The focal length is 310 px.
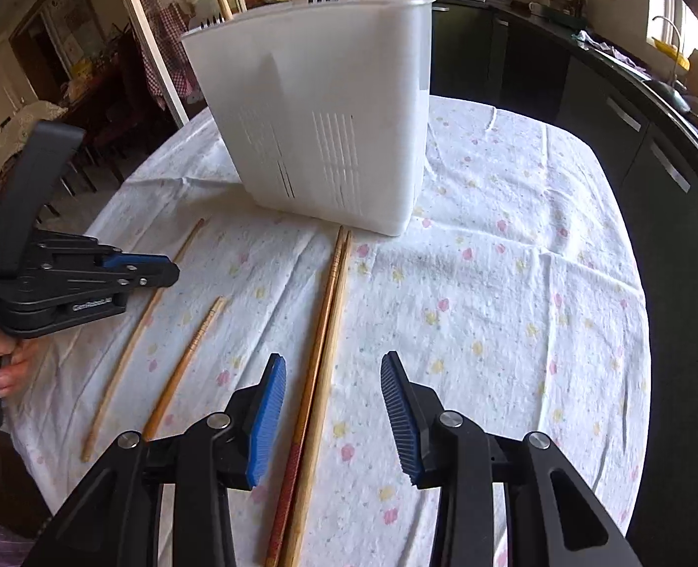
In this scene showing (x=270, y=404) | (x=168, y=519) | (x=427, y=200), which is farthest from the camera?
(x=427, y=200)

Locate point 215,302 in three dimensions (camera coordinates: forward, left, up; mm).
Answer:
(200, 93, -13)

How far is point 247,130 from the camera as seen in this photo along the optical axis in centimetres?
17.2

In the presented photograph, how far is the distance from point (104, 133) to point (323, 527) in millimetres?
2201

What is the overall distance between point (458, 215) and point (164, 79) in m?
1.097

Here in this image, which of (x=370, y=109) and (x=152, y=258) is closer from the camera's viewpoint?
(x=370, y=109)

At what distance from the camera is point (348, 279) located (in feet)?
0.653

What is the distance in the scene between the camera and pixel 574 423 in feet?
0.434

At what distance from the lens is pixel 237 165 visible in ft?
0.686

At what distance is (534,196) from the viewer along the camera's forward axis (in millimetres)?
230

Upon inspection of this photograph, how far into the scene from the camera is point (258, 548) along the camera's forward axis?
113mm

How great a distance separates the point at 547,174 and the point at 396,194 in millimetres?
194

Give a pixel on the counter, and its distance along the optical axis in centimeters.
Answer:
[504, 285], 18.7 centimeters

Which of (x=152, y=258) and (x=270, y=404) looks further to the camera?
(x=152, y=258)

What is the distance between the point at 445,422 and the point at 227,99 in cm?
19.7

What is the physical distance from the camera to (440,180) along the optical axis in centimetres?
24.7

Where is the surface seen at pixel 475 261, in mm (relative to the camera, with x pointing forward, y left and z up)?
(196, -86, 15)

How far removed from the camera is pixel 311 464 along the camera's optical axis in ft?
0.457
